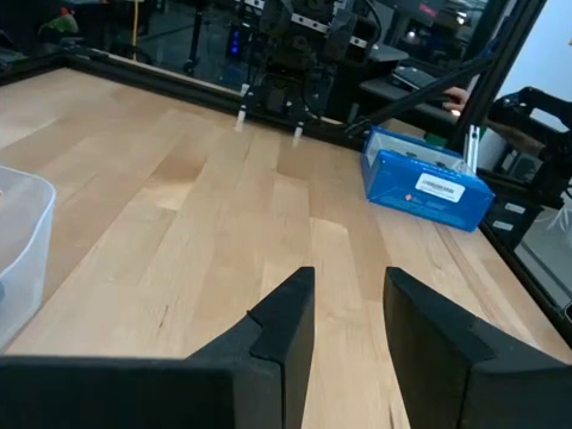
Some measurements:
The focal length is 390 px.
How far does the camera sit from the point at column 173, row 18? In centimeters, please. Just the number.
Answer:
340.2
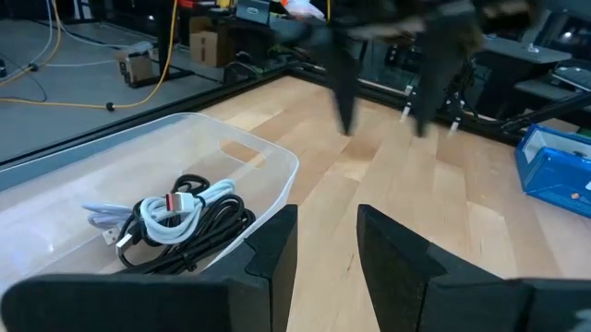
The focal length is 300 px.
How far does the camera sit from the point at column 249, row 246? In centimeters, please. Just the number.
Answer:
7.3
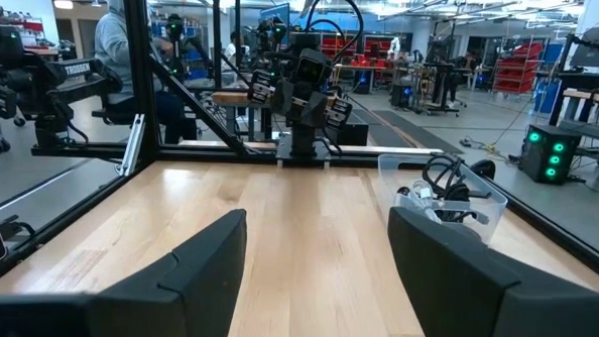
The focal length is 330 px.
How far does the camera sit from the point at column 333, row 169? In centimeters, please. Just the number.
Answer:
73.9
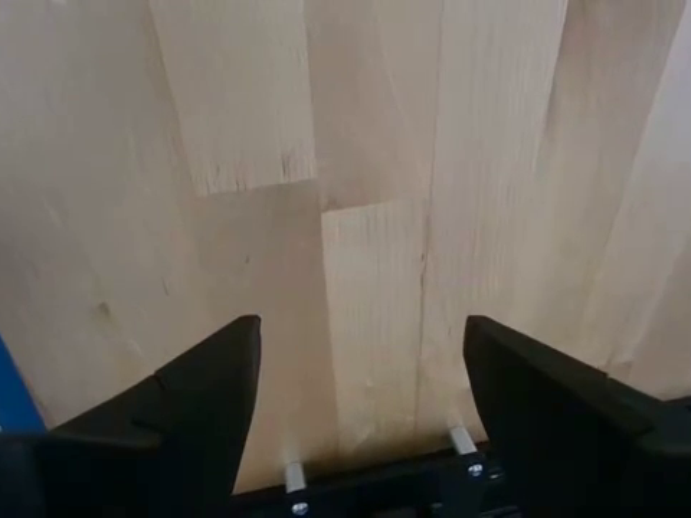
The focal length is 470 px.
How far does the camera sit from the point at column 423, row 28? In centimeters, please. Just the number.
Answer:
16.0
